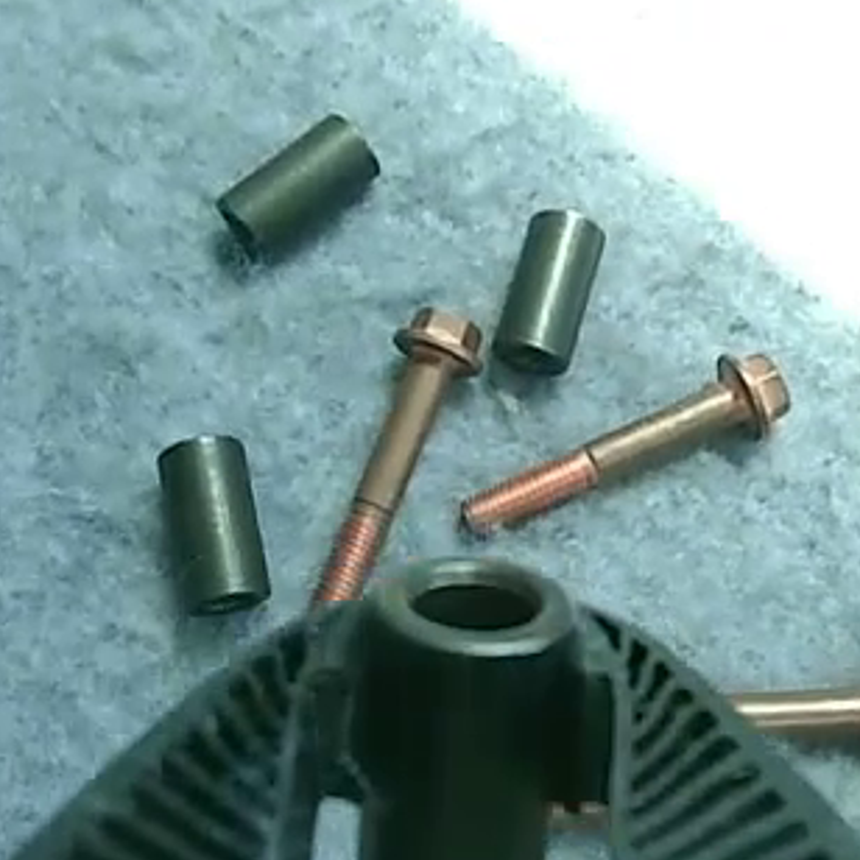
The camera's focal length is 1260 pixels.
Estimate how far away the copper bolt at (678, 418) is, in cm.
27.4
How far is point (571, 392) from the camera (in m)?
0.284
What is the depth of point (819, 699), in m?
0.257
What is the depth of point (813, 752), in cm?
26.2
